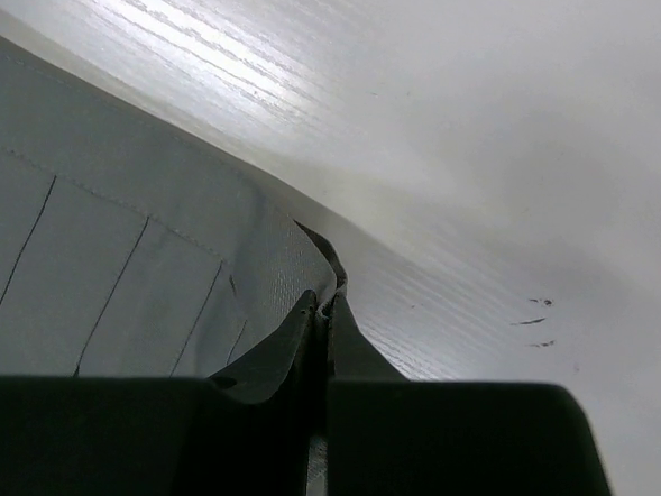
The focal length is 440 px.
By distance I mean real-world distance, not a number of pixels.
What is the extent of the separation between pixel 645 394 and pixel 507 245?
0.361 feet

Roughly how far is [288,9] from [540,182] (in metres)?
0.129

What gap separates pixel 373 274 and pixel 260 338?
60 mm

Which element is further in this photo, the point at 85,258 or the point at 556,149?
the point at 85,258

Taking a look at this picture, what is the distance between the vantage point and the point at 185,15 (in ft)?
0.593

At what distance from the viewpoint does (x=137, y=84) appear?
0.190 metres

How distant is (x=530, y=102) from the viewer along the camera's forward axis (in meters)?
0.180

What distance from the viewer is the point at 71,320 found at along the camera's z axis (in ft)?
0.712

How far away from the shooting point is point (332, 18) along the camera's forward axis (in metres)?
0.177

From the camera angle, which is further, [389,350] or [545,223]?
[389,350]

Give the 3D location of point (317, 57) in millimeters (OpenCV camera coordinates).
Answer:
(-6, -79, 182)

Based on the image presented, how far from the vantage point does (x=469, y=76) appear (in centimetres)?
17.9

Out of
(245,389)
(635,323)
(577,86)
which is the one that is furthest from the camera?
(635,323)

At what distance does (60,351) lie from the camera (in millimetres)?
222

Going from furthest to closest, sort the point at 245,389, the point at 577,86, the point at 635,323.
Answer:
the point at 635,323, the point at 577,86, the point at 245,389

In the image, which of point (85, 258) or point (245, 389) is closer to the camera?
point (245, 389)

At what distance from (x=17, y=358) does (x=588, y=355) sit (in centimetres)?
28.6

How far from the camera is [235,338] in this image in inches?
8.26

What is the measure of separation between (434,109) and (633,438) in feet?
0.655

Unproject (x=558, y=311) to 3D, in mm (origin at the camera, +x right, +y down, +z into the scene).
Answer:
(109, 30, 207)

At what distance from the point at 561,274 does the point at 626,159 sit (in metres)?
0.057

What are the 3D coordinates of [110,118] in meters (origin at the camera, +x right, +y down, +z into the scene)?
(-0.096, -0.057, 0.194)

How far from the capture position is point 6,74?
19.2 centimetres
